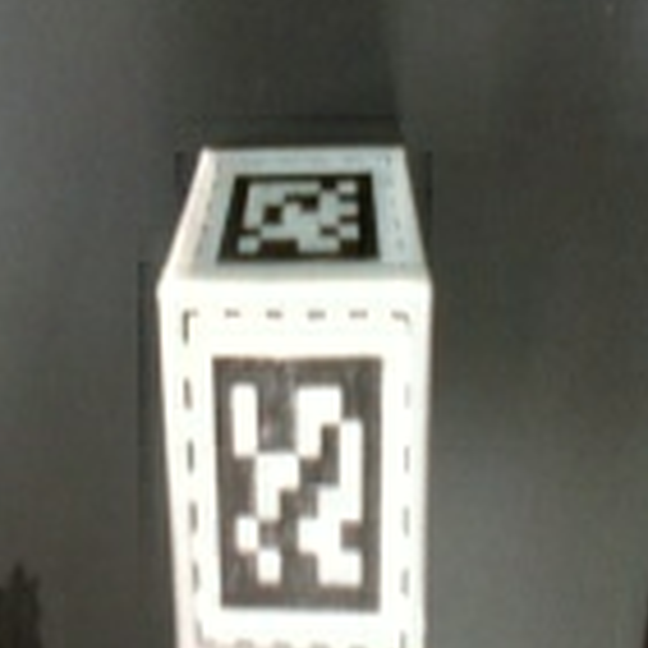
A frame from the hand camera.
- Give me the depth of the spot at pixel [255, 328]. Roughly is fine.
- roughly 8 centimetres
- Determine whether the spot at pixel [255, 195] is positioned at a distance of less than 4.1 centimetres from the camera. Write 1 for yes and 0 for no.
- 0
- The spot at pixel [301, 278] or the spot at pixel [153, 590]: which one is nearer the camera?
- the spot at pixel [301, 278]
